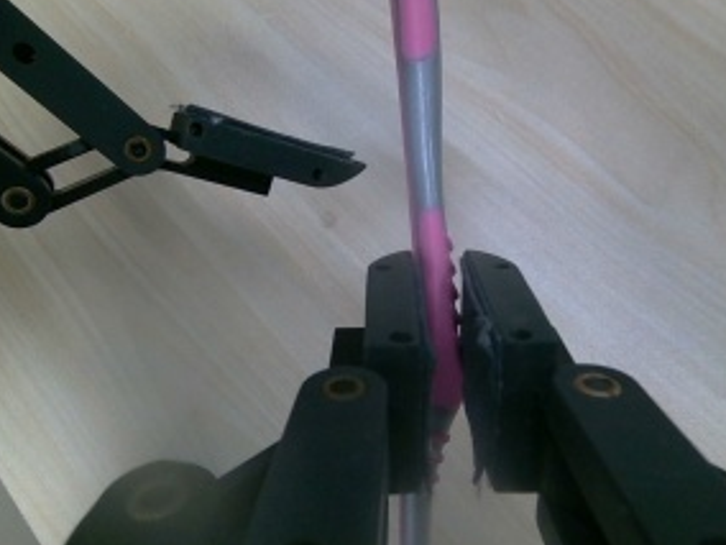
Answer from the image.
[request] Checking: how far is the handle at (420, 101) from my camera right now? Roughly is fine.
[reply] About 4 inches.
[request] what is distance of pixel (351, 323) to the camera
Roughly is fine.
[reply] About 8 inches.
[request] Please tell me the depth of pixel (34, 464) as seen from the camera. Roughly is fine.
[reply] About 8 inches.
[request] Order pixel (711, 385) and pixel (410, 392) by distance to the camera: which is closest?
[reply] Pixel (410, 392).
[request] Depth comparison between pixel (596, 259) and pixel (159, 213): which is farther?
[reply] Pixel (159, 213).
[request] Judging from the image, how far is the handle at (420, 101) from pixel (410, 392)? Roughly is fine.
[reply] About 2 inches.
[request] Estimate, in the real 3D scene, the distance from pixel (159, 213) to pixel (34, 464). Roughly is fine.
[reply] About 4 inches.
